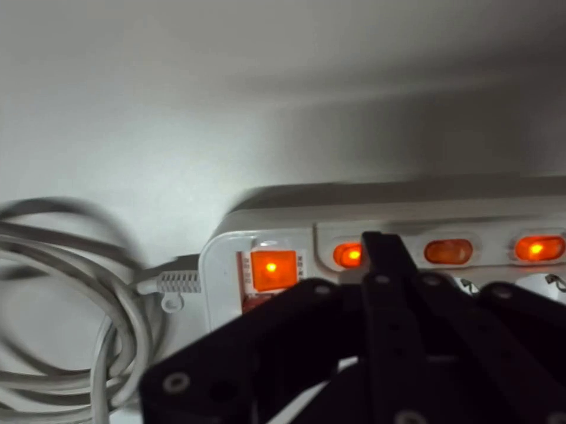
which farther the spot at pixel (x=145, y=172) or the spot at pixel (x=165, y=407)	The spot at pixel (x=145, y=172).
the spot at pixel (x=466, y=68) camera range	8.2 inches.
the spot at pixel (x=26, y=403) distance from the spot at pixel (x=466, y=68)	12.8 inches.
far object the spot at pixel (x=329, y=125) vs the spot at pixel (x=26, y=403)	The spot at pixel (x=26, y=403).
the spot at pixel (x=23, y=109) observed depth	9.1 inches.
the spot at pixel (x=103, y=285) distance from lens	9.2 inches.
